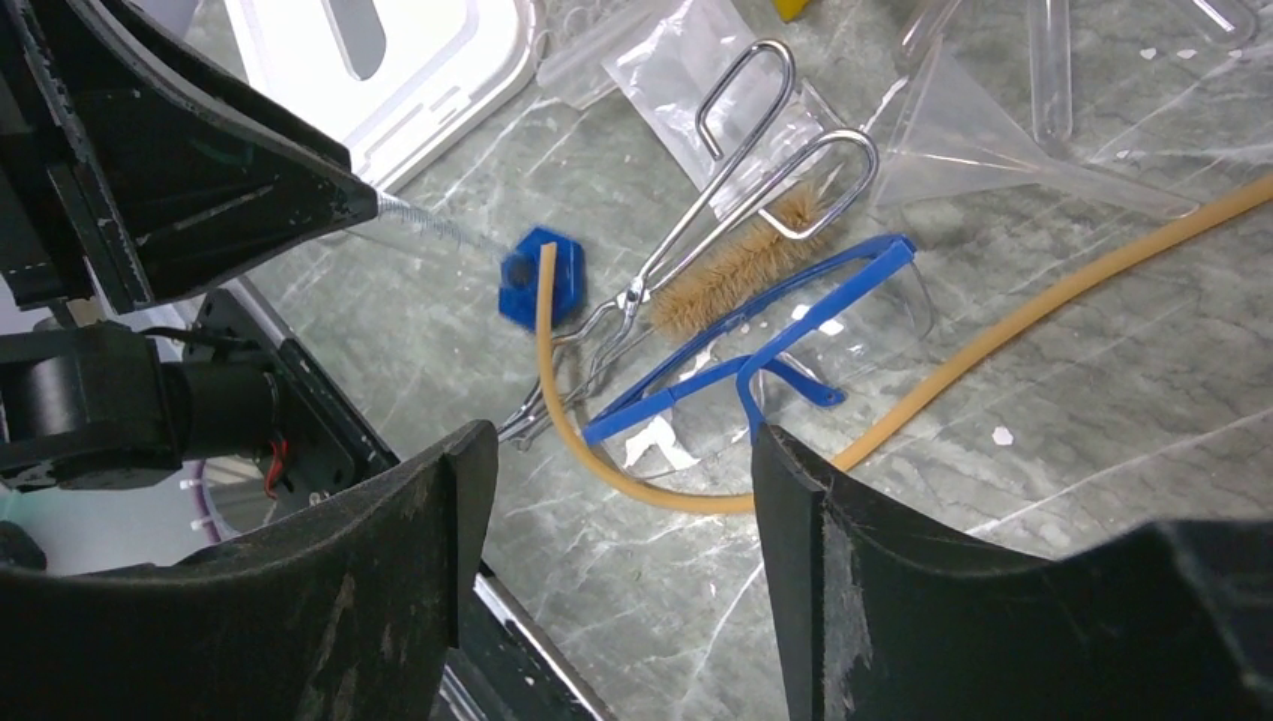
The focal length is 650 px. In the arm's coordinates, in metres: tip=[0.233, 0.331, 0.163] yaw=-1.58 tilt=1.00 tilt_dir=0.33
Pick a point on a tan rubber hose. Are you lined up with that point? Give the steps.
Tan rubber hose: pixel (1138, 256)
Spot straight below the gripper: (798, 415)
Error right in the picture ≈ 0.123 m
Error up in the picture ≈ 0.058 m
Picture right, in the arm's axes = (cos(yaw), sin(yaw)) = (cos(-1.58), sin(-1.58)) = (-0.009, -1.000)
Picture up, in the arm's axes = (-sin(yaw), cos(yaw)) = (1.000, -0.009)
Move = error right * picture right + error up * picture up = 0.123 * (-0.009, -1.000) + 0.058 * (1.000, -0.009) = (0.057, -0.124) m
Goal = tip + move = (0.233, 0.331) + (0.057, -0.124) = (0.290, 0.207) m
Distance to move = sqrt(0.057^2 + (-0.124)^2) = 0.136 m
Lined up (within 0.02 m)? 0.136 >= 0.02, so no
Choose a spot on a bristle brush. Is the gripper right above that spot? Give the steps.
Bristle brush: pixel (757, 259)
Spot straight below the gripper: (798, 415)
Error right in the picture ≈ -0.013 m
Error up in the picture ≈ 0.067 m
Picture right, in the arm's axes = (cos(yaw), sin(yaw)) = (cos(-1.58), sin(-1.58)) = (-0.009, -1.000)
Picture up, in the arm's axes = (-sin(yaw), cos(yaw)) = (1.000, -0.009)
Move = error right * picture right + error up * picture up = -0.013 * (-0.009, -1.000) + 0.067 * (1.000, -0.009) = (0.067, 0.012) m
Goal = tip + move = (0.233, 0.331) + (0.067, 0.012) = (0.300, 0.343) m
Distance to move = sqrt(0.067^2 + 0.012^2) = 0.068 m
Lined up (within 0.02 m)? 0.068 >= 0.02, so no
